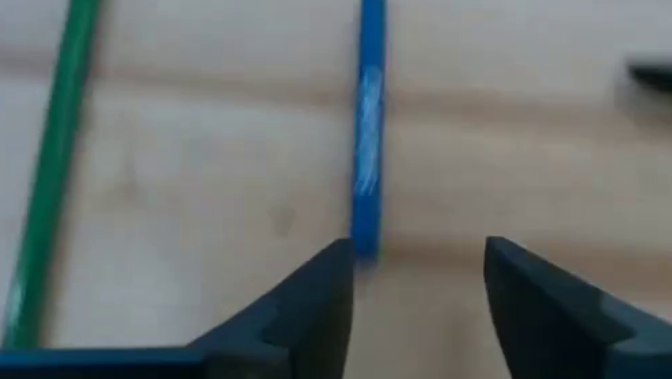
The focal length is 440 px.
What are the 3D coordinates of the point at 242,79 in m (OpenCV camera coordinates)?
(-0.028, -0.034, 0.137)

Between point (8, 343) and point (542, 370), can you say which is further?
point (8, 343)

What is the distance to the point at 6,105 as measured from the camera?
0.14 m

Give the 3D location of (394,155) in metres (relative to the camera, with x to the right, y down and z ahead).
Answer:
(0.017, -0.010, 0.127)

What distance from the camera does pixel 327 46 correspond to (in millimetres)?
135

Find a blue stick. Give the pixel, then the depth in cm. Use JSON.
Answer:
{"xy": [368, 125], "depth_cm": 12.5}

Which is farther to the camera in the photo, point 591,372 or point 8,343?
point 8,343

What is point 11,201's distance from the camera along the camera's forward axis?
140mm

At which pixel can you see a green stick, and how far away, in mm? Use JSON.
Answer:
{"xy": [56, 139], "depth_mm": 139}

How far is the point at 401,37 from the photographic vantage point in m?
0.13

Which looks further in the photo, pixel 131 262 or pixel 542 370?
pixel 131 262

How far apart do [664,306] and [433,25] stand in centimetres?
10.4

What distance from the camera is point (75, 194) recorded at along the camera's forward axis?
0.14 meters

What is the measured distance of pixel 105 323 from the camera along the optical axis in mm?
130

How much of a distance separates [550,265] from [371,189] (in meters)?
0.05

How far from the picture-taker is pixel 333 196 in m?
0.13

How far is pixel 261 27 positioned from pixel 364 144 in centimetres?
5.1

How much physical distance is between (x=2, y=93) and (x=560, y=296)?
0.546 ft

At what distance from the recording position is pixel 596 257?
115 millimetres
